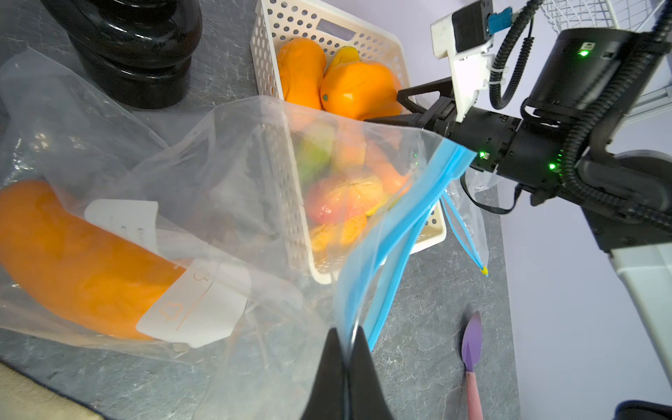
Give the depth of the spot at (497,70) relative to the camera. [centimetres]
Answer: roughly 21.3 cm
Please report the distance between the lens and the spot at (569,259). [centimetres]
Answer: roughly 59.7 cm
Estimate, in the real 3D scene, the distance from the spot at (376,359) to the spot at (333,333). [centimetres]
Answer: roughly 33.3 cm
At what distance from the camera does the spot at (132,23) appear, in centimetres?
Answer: roughly 17.6 cm
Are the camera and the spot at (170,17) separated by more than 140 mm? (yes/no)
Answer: yes
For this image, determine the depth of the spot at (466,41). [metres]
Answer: roughly 0.203 m
